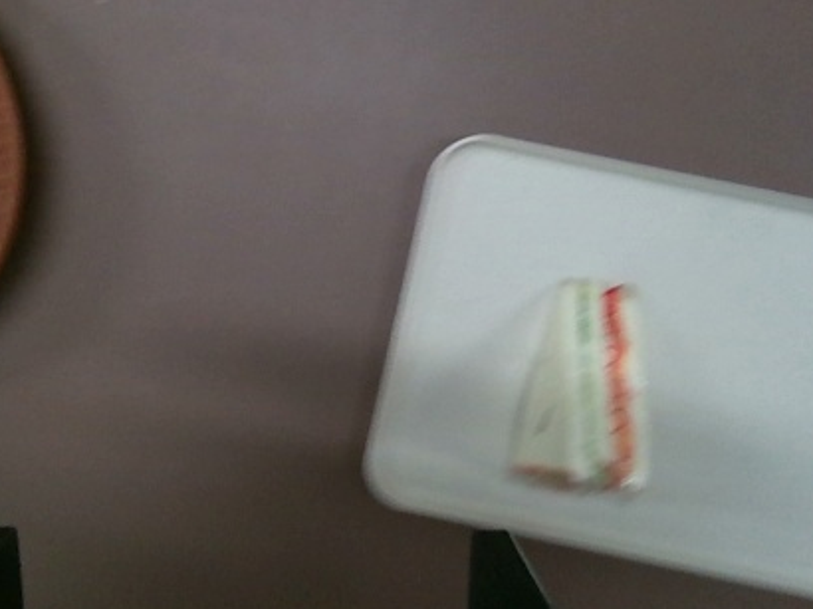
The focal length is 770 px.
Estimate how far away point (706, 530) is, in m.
0.541
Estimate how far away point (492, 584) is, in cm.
12.8
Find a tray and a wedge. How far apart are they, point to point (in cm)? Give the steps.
Tray: pixel (800, 286), depth ≈ 51.3 cm
Wedge: pixel (580, 389), depth ≈ 49.6 cm
Offset across the image ≈ 16.8 cm
Depth offset = 51.3 − 49.6 = 1.7 cm
Total distance = √(offset across the image² + depth offset²) = √(16.8² + 1.7²) = 16.9 cm
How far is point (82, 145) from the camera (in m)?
0.533
